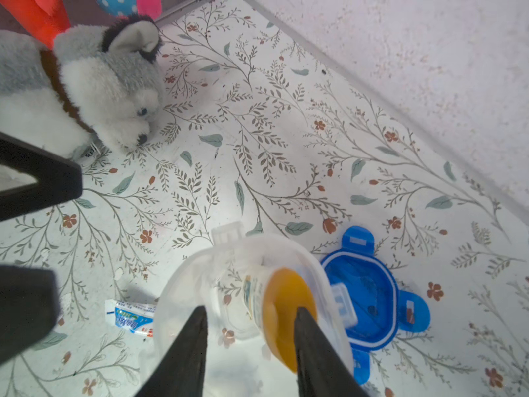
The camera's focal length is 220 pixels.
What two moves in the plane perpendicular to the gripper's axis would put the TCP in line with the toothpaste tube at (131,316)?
left by 111 mm / down by 96 mm
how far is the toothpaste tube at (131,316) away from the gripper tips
roughly 163 mm
